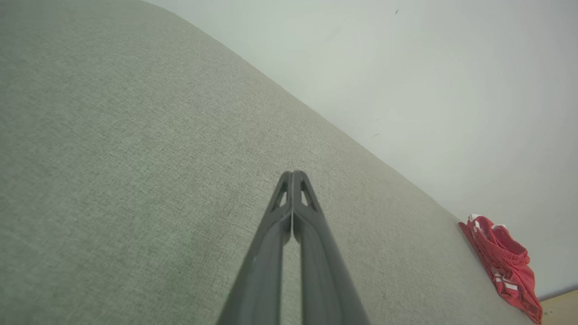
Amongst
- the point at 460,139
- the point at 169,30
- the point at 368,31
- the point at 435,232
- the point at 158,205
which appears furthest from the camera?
the point at 460,139

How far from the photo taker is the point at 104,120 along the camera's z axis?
0.17 metres

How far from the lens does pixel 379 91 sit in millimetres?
590

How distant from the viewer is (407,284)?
25.4 centimetres

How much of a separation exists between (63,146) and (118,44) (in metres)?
0.16

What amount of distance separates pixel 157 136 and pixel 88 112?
52mm

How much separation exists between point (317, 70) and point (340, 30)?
0.347ft

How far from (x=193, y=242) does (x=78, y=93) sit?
6.20 inches

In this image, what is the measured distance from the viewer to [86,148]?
15.2 centimetres

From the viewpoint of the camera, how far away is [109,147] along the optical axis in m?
0.16

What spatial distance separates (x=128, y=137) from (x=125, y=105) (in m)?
0.04

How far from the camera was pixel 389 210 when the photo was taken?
33.7cm

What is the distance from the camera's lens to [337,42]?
53.9 cm

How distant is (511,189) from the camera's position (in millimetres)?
689

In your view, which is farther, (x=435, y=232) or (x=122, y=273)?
(x=435, y=232)

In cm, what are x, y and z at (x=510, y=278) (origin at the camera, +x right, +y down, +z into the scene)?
(40.3, 19.7, 37.7)

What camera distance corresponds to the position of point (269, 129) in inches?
11.33

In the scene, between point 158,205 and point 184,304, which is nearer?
point 184,304

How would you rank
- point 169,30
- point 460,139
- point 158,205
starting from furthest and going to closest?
point 460,139 → point 169,30 → point 158,205

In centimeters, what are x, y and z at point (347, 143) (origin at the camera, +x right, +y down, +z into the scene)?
(11.3, -5.6, 43.1)

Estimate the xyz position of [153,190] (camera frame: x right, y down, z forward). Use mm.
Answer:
(-103, 14, 161)

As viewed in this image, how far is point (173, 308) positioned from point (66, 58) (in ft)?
0.78

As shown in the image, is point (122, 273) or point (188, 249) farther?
point (188, 249)
